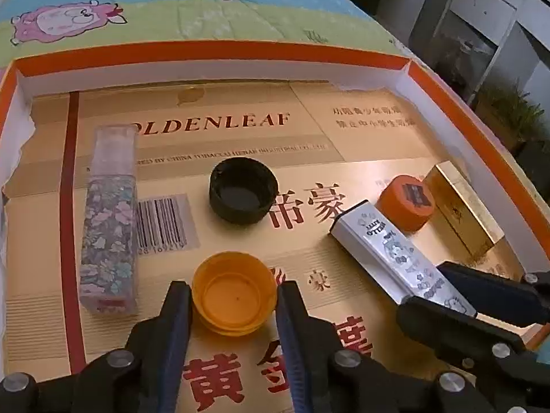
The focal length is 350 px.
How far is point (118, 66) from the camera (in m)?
0.197
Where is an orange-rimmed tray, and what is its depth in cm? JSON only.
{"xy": [217, 51], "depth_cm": 21.1}
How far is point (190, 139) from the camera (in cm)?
18.9
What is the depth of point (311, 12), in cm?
37.5
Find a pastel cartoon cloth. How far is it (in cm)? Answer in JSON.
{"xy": [183, 2], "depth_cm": 33.2}
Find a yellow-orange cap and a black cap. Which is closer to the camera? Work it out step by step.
Yellow-orange cap: pixel (234, 300), depth ~ 12.4 cm
Black cap: pixel (243, 190), depth ~ 16.1 cm
Compare the depths: 12.4 < 16.1
Answer: yellow-orange cap
